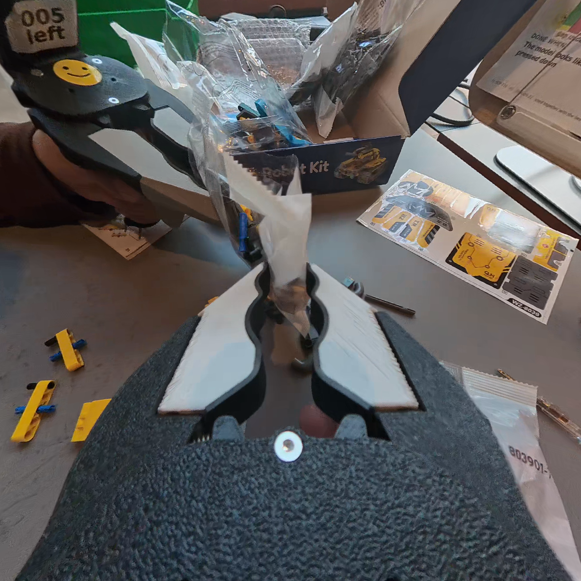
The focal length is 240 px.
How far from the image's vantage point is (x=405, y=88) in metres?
0.222

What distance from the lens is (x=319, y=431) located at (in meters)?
0.168

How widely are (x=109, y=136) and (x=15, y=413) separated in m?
0.206

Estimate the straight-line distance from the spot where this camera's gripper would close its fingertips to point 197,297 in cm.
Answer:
11.5

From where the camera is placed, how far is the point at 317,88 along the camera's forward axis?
0.364 metres

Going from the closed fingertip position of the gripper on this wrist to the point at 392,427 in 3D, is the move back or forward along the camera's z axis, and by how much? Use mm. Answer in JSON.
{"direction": "back", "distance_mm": 93}

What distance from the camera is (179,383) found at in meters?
0.069

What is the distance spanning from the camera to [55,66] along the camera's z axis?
0.516ft

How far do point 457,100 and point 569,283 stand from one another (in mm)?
379

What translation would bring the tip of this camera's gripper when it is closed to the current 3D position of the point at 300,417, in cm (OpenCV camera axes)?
(0.7, 10.4, 2.0)

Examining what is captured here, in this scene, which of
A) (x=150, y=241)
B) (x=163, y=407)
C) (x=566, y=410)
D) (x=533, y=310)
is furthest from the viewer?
(x=150, y=241)

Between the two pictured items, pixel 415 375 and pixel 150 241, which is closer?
pixel 415 375

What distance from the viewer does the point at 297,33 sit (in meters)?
0.396

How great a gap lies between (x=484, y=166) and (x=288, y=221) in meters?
0.365

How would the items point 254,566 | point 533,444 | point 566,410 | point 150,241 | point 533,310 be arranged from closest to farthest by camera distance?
1. point 254,566
2. point 533,444
3. point 566,410
4. point 533,310
5. point 150,241

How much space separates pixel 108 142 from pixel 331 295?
0.558 feet

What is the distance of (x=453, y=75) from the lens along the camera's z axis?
0.712 ft

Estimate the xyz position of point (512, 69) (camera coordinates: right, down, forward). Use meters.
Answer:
(0.227, -0.226, 0.249)

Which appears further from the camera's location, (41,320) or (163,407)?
(41,320)

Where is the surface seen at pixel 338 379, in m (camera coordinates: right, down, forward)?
(0.014, 0.026, 0.071)

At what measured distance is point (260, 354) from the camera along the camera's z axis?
7.8cm

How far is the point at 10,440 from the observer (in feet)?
0.551

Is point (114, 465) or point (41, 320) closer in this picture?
point (114, 465)

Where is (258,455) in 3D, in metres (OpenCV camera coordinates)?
(-0.007, 0.034, 0.050)

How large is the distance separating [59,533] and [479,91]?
432 mm

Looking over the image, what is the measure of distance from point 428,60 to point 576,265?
0.779 feet

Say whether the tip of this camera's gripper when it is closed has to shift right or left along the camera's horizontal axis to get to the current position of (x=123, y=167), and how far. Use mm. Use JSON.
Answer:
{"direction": "left", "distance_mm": 103}
